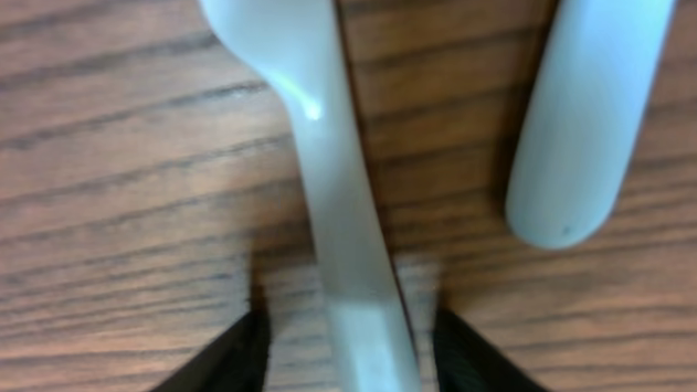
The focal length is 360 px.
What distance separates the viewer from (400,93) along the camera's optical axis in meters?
0.069

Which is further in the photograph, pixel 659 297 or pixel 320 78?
pixel 659 297

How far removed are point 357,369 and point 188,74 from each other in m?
0.074

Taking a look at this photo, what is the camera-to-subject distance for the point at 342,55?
6.5 centimetres

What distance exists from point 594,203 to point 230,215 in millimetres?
76

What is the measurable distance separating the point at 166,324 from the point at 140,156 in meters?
0.048

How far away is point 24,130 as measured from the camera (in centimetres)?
7.2

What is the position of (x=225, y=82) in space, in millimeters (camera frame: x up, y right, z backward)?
(22, -23, -68)

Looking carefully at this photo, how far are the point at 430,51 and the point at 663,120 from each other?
0.050m

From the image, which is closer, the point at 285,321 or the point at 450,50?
the point at 450,50

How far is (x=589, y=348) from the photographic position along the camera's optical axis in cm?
10.0

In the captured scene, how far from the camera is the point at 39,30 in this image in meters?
0.064

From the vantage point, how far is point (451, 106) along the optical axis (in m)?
0.070

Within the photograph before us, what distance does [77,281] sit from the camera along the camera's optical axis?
8.9 cm

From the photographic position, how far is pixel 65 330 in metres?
0.096

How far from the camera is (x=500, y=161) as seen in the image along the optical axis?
0.076 metres

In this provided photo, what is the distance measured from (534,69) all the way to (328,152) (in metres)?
0.042

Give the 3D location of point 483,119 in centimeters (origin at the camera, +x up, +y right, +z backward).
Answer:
(1.5, 2.7, -7.2)

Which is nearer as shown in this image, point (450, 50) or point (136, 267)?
point (450, 50)

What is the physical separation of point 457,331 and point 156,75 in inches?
3.17

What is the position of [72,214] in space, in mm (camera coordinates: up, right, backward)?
(-4, -63, -81)
